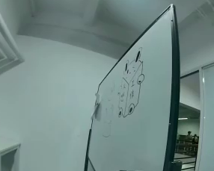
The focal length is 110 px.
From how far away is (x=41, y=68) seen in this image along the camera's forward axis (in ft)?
6.021

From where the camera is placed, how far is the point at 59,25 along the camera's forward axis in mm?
2249

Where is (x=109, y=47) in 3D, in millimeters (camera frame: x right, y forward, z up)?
(43, 2396, 790)

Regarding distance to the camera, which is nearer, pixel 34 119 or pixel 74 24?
pixel 34 119

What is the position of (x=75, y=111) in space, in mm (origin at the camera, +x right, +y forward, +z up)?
(-509, 1753, -396)

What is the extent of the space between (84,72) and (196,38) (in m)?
2.251

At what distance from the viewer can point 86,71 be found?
2.024m

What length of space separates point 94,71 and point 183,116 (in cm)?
191.2

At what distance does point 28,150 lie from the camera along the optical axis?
4.551ft

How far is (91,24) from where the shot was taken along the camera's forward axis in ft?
8.026

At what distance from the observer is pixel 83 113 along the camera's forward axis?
1.779 metres

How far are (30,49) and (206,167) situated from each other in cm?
328.9

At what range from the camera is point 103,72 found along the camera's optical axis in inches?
82.65

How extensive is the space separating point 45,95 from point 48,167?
1101 millimetres

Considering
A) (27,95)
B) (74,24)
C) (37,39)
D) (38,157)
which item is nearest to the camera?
(38,157)

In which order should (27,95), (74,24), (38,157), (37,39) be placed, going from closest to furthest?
(38,157)
(27,95)
(37,39)
(74,24)

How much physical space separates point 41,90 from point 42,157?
1.032 metres

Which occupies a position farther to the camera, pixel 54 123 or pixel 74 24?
pixel 74 24

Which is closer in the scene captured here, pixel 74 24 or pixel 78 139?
pixel 78 139

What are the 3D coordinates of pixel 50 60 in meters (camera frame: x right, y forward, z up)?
(-0.950, 1.924, 0.456)

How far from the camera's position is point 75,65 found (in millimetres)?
2011

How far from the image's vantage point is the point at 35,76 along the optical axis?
1770 millimetres

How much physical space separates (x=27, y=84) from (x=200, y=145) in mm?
2769
